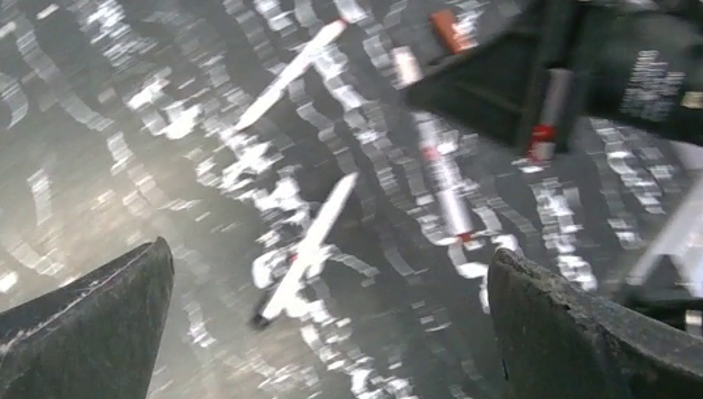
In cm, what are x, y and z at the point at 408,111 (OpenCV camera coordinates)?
(4.7, -7.3, 46.9)

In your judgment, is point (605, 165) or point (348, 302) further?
point (605, 165)

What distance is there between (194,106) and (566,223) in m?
0.363

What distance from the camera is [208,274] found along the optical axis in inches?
13.74

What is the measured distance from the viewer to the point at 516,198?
20.22 inches

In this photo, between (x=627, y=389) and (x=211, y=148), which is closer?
(x=627, y=389)

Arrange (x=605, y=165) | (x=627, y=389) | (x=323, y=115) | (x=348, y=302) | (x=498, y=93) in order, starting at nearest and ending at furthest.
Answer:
(x=627, y=389) → (x=498, y=93) → (x=348, y=302) → (x=323, y=115) → (x=605, y=165)

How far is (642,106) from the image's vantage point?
252 mm

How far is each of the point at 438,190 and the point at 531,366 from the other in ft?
1.157

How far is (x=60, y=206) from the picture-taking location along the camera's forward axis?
0.313 m

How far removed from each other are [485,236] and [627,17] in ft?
0.856

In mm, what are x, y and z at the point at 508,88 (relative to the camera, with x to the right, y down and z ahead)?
(80, -57, 291)

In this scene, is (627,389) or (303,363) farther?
(303,363)

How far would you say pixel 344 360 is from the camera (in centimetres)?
38.6

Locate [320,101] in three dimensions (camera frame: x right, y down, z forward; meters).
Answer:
(-0.023, -0.074, 0.425)

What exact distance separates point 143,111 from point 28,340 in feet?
0.955

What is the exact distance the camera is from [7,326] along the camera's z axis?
0.088 metres

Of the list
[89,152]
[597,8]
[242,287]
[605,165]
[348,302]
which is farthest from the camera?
[605,165]

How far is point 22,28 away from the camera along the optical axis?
12.72 inches

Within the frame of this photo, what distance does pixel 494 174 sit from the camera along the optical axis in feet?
1.664

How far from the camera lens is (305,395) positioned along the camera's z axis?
36.5 cm

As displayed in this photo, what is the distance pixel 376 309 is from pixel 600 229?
28.4cm

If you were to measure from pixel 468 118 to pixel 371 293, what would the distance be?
0.513ft
